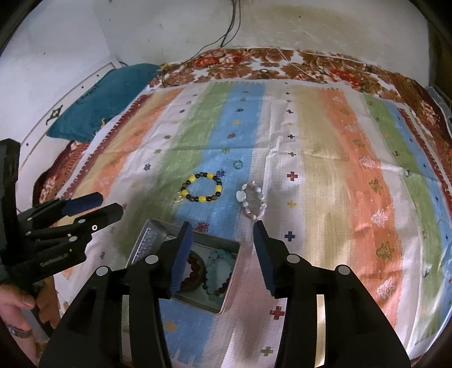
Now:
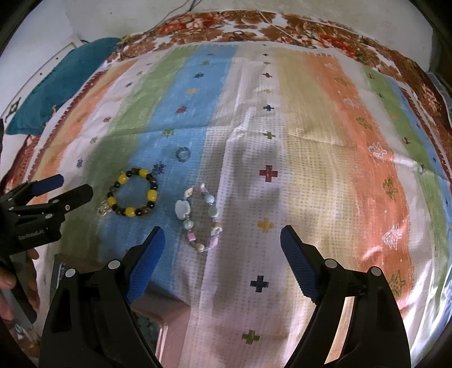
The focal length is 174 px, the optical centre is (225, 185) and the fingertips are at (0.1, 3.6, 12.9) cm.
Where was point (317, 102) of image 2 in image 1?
[324, 130]
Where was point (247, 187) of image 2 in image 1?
[280, 183]
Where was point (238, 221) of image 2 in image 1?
[276, 202]
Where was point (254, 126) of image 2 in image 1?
[282, 148]
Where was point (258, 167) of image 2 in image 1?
[286, 172]
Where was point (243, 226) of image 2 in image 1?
[279, 204]
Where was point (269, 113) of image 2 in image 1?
[291, 140]
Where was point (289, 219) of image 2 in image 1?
[304, 201]
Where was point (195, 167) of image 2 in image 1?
[247, 172]
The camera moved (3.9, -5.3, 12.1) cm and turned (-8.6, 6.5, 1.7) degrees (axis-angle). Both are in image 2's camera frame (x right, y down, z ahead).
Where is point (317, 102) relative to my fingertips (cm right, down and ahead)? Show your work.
In image 1: (324, 130)
Lens distortion: too large to triangulate
Estimated depth: about 24.5 cm
Right of the camera: about 15.8 cm
Down from the camera: about -14.3 cm
Offset = (right, down, depth) - fingertips = (15.8, -14.3, 24.5) - (0.1, 3.6, 12.9) = (15.7, -17.9, 11.6) cm
Would closing now pinch that exact spot? no
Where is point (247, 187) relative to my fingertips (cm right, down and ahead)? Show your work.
In image 1: (280, 183)
Lens distortion: small
Corrected for the turn = (280, 183) rotated by (8.6, -6.5, -1.7) degrees = (259, 156)
Parallax in y = 156 - 187 = -31 px
Pixels from centre = 156 - 185 = -29 px
Depth = (focal length * move down - pixels from centre * move ahead) / parallax = (174 * (-5.3) - (-29) * 12.1) / (-31) = (-922.2 - (-350.9)) / (-31) = -571.3 / (-31) = 18.4 cm
Right of the camera = (x - centre x) * depth / focal length = (247 - 225) * 18.4 / 174 = 2.3 cm
Down from the camera = (y - centre y) * depth / focal length = (187 - 185) * 18.4 / 174 = 0.2 cm
Offset = (right, down, depth) - fingertips = (2.3, 0.2, 18.4) - (0.1, 3.6, 12.9) = (2.2, -3.4, 5.5) cm
Would closing now pinch that exact spot? no
